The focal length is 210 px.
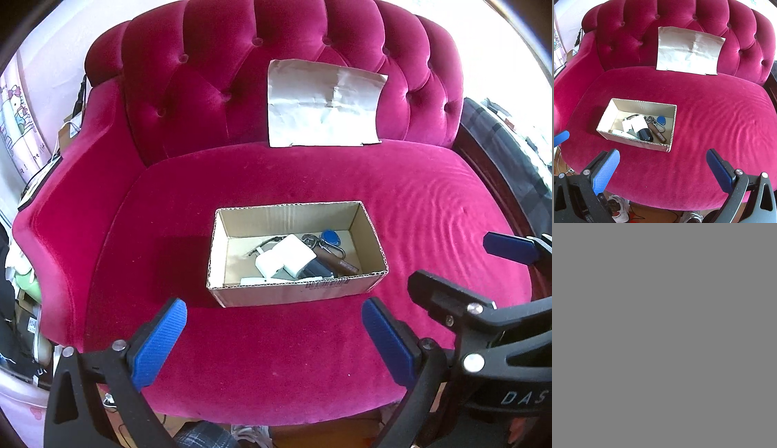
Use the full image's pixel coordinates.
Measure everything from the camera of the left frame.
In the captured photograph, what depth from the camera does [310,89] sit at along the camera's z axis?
1.379 feet

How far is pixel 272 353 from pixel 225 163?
15.88 inches

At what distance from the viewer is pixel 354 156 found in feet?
1.511

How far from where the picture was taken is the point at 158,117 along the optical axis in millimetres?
447

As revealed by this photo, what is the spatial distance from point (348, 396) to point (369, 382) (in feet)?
0.110

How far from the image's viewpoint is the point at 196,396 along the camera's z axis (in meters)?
0.206

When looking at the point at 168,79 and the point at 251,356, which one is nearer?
the point at 251,356

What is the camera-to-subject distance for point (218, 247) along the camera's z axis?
0.923ft

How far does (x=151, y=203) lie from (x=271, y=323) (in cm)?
35.3

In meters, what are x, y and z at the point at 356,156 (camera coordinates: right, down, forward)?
(0.201, -0.196, 0.459)

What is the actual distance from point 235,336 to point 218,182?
1.012 feet

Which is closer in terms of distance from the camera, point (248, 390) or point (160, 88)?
point (248, 390)

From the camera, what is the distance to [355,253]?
315 mm

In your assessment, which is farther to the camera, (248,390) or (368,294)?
(368,294)

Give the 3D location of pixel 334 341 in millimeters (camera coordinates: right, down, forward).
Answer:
(81, 136, 246)

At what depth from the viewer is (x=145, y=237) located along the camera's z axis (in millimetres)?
350

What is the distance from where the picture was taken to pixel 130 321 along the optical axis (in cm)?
25.8
